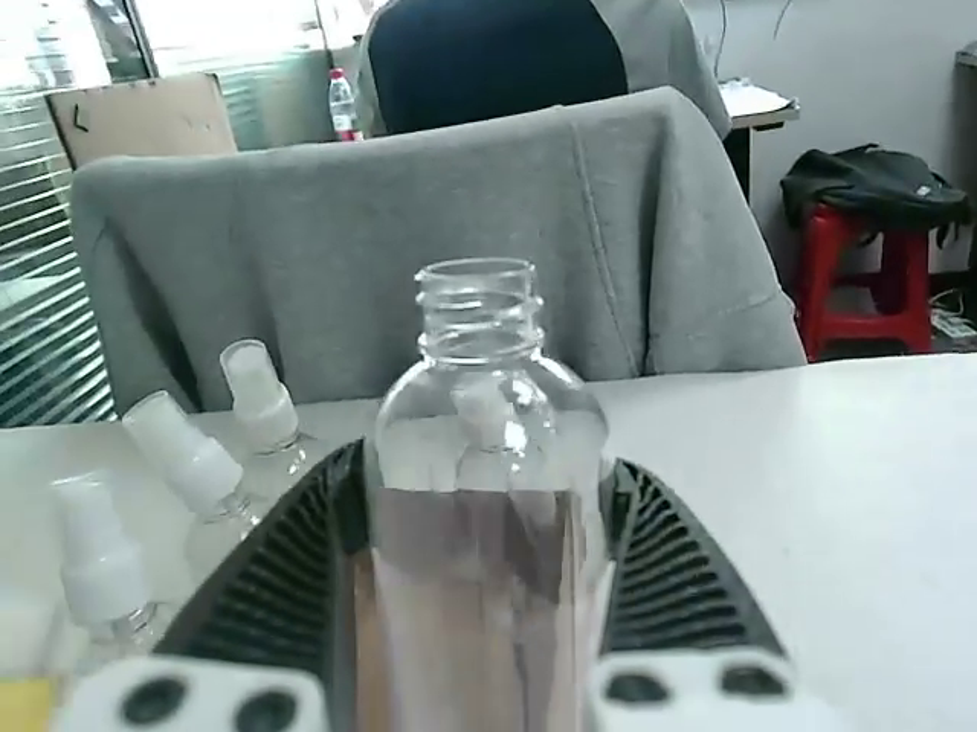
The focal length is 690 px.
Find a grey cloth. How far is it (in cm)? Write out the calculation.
Pixel: (293, 247)
Opposite edges: (85, 275), (755, 226)
Size in the image = √((755 − 85)² + (275 − 226)²) = 672 px
True size ≈ 48.2 cm
Distance from the camera = focal length × true size / size in the image = 690 × 48.2 / 672 = 49.5 cm
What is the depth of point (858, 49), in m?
1.72
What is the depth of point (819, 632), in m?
0.31
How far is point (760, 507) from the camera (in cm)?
38.3
